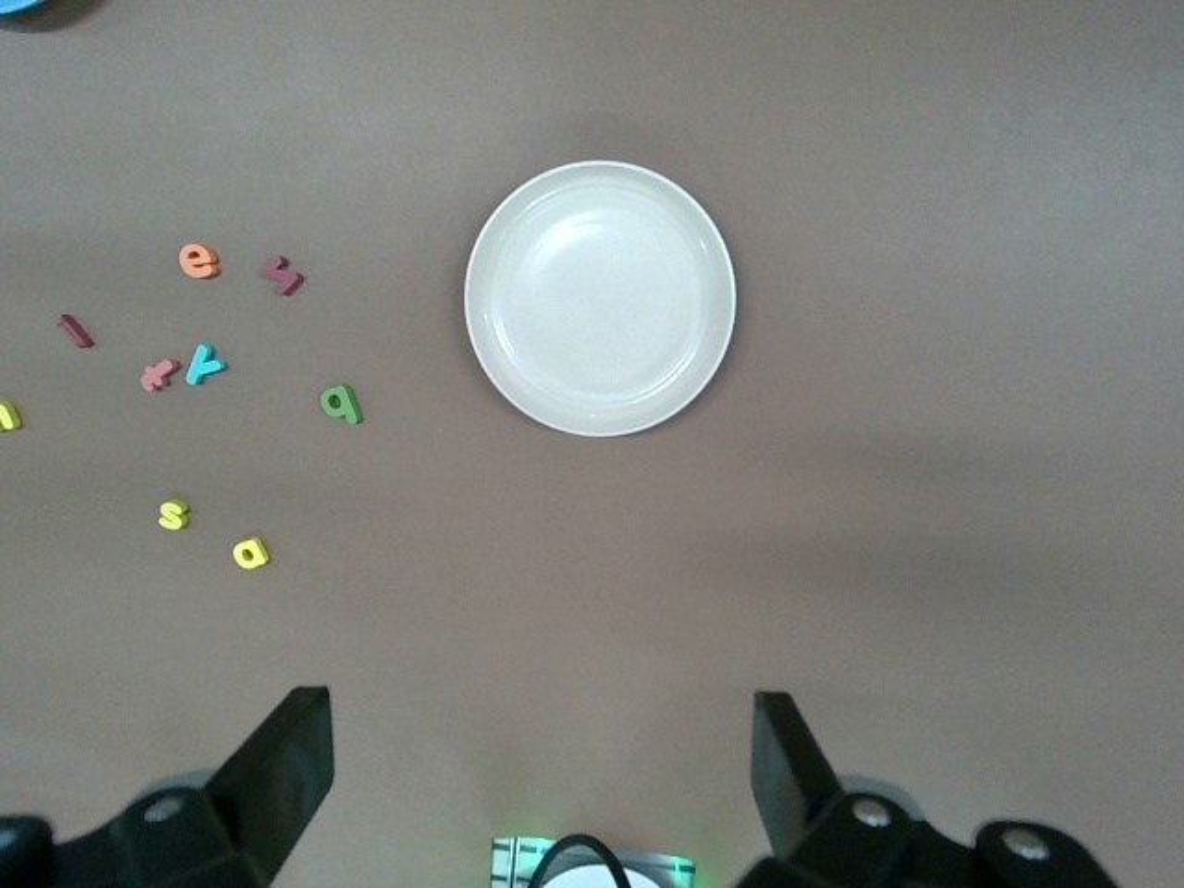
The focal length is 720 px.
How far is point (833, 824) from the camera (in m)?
0.103
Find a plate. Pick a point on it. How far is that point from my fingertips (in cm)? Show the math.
Where the fingertips would meet: at (549, 707), depth ~ 16.4 cm
Plate: at (598, 282), depth ~ 54.0 cm
Ahead = object depth - fingertip depth = 54.0 - 16.4 = 37.6 cm
Right of the fingertips ~ 1.2 cm
Down from the fingertips ~ -18.4 cm
Distance = sqrt(ahead**2 + right**2 + down**2) = sqrt(37.6**2 + 1.2**2 + (-18.4)**2) = 41.9 cm
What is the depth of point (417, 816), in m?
0.689
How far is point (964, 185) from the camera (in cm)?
51.2
